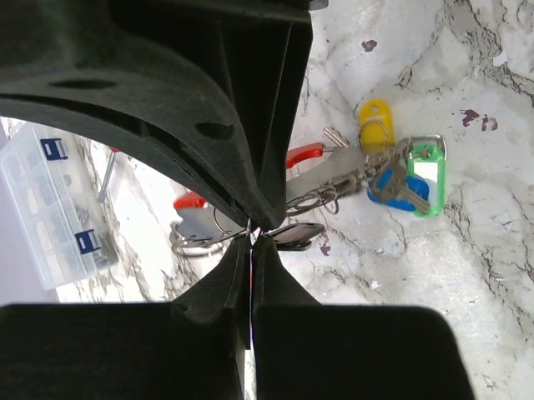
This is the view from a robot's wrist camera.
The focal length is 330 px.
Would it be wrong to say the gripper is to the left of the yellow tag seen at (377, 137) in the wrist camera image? No
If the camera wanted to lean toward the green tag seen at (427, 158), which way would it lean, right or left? Right
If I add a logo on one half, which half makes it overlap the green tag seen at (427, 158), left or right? Right
